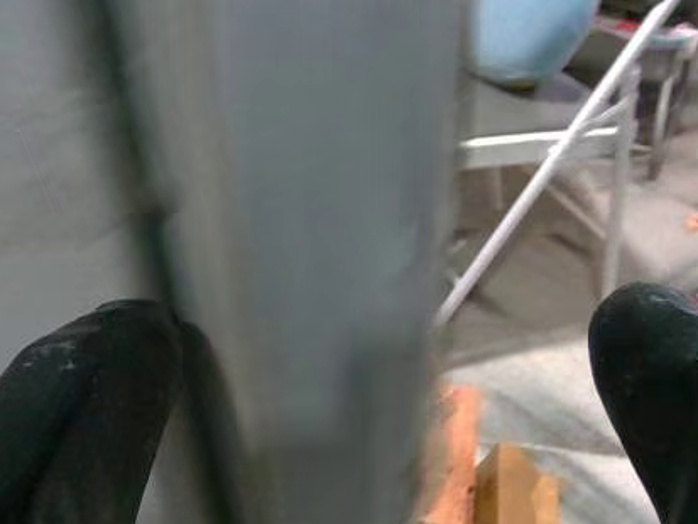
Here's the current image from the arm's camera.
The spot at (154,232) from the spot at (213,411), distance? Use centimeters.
3.0 centimeters
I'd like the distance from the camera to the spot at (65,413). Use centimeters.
6.6 centimeters
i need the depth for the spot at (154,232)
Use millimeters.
90 millimeters
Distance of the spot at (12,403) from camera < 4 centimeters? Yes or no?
No
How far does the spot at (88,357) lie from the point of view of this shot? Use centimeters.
7.5 centimeters
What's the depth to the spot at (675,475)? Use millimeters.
78 millimeters
